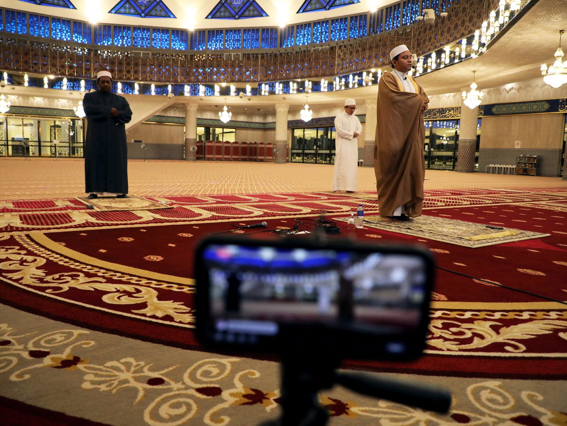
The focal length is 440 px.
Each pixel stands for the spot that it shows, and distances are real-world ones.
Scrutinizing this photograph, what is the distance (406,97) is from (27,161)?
609 inches

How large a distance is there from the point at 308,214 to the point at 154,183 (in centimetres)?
399

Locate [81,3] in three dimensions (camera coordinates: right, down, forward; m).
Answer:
(-8.49, -8.82, 18.72)

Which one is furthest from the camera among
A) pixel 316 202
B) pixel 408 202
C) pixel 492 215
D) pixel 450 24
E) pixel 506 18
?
pixel 450 24

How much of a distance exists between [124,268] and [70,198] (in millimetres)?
3190

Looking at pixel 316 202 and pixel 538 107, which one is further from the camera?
pixel 538 107

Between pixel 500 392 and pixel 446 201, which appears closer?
pixel 500 392

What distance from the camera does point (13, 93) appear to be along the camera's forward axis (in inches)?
738

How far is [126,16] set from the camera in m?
19.2

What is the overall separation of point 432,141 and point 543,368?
1821 cm

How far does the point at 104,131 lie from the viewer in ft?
14.7

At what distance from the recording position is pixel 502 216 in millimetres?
4347

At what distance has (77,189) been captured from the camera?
6.14 m

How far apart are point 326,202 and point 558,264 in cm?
294

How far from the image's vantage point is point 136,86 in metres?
19.2

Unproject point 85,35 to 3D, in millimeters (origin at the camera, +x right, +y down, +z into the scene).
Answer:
(-8433, -7540, 18895)

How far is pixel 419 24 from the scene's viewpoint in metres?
13.8

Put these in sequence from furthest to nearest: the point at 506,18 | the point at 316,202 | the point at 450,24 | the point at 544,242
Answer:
the point at 450,24 > the point at 506,18 > the point at 316,202 > the point at 544,242

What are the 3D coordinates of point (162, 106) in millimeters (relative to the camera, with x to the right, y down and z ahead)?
(-5464, -4806, 20111)

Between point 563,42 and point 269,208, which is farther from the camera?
point 563,42

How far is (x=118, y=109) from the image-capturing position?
14.8ft

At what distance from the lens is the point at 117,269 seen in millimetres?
2120

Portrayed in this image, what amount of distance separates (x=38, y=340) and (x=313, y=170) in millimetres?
13756
